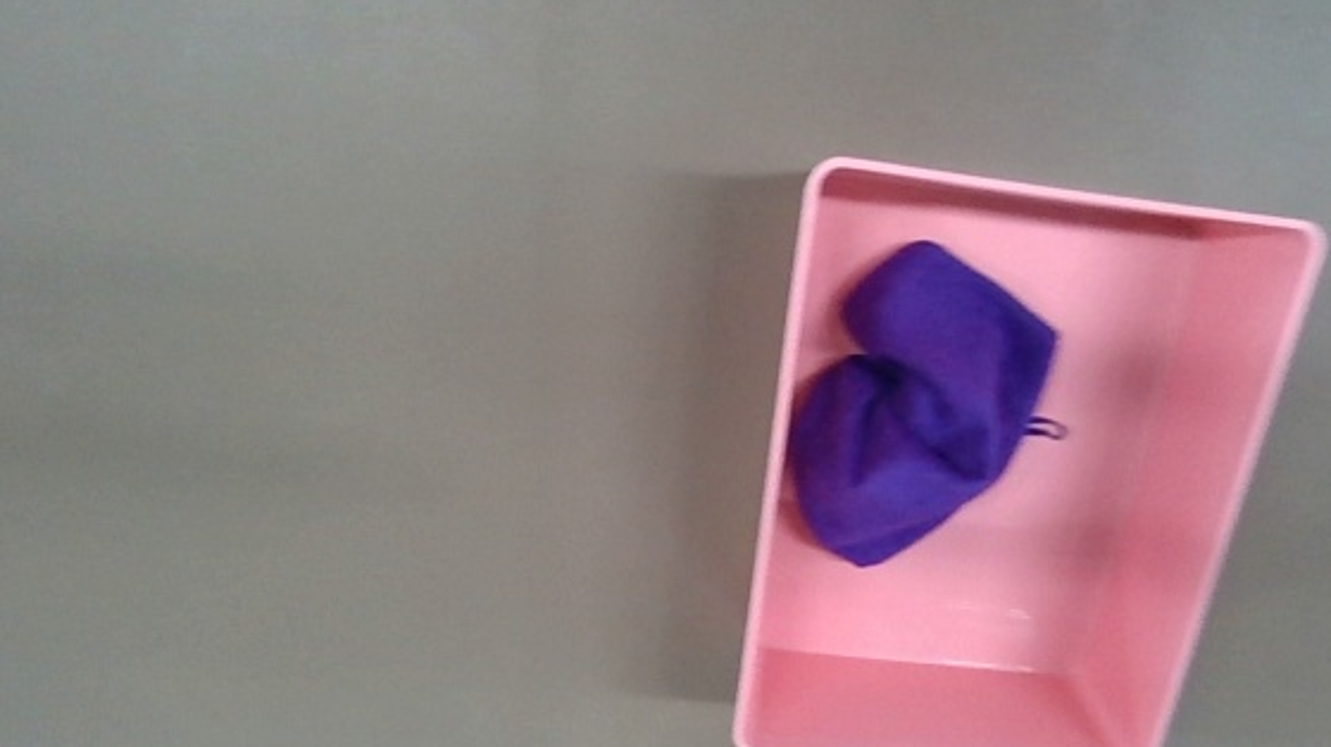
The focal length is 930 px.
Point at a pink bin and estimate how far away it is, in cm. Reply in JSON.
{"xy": [1017, 648], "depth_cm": 60.9}
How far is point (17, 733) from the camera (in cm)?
61.6
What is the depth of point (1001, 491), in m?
0.570
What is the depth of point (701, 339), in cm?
53.3
